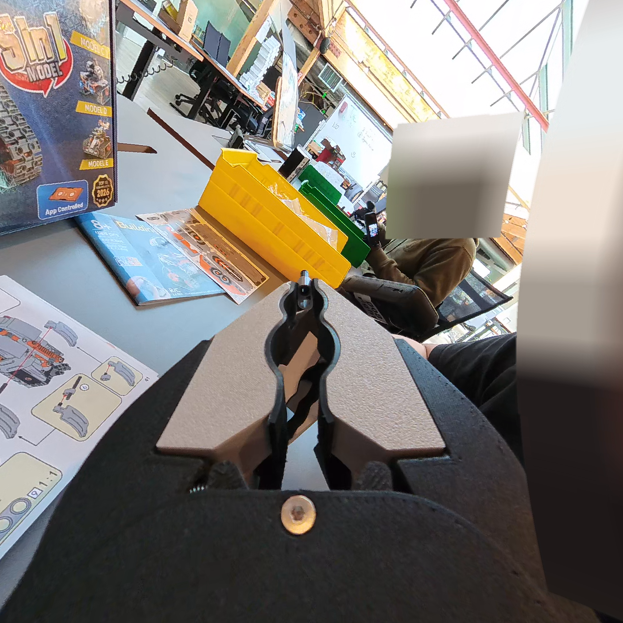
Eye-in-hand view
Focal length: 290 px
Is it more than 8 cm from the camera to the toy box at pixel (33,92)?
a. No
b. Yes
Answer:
b
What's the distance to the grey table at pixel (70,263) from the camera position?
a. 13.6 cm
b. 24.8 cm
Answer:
b
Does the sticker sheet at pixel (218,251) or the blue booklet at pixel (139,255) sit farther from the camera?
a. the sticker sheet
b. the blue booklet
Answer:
a
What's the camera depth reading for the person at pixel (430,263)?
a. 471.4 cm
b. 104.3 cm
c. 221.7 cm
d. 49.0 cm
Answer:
b
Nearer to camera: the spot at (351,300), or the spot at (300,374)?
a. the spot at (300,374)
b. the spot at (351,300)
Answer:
a
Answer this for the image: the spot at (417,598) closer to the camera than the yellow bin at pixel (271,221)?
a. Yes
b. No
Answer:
a
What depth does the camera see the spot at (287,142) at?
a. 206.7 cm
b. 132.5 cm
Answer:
b
